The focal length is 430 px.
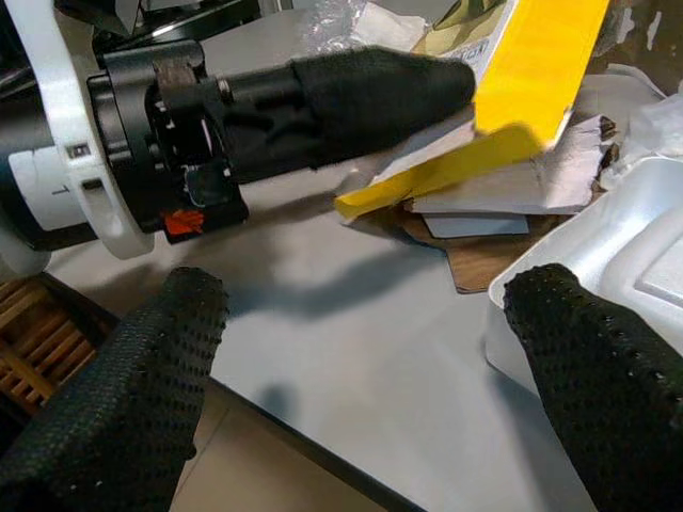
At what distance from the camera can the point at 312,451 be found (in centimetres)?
12.7

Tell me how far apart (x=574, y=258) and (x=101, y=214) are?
0.492ft

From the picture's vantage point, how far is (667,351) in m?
0.06

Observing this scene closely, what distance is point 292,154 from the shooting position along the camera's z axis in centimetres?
11.6

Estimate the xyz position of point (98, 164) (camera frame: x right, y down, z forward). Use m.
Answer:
(-0.063, -0.022, 0.112)

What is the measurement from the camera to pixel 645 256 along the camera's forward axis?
116 millimetres

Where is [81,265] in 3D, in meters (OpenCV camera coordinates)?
(-0.134, 0.008, 0.222)

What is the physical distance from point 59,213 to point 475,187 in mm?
151

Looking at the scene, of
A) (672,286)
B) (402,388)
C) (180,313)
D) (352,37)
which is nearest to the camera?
(180,313)

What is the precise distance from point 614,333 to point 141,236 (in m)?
0.12

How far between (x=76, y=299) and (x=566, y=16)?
246 millimetres

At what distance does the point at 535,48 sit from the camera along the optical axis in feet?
0.49

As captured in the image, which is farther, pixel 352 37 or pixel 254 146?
pixel 352 37

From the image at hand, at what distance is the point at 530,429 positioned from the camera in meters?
0.11

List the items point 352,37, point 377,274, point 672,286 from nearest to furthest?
point 672,286
point 377,274
point 352,37

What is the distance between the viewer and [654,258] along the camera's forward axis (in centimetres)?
11.4

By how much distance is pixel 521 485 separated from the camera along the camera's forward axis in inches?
4.09

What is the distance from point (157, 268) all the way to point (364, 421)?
13.0cm

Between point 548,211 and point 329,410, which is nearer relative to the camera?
point 329,410

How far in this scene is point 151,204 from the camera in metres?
0.12

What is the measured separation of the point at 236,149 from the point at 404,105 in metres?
0.05

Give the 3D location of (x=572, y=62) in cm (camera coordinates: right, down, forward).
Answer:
(8.0, -6.5, 14.9)

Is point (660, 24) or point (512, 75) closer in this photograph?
point (512, 75)
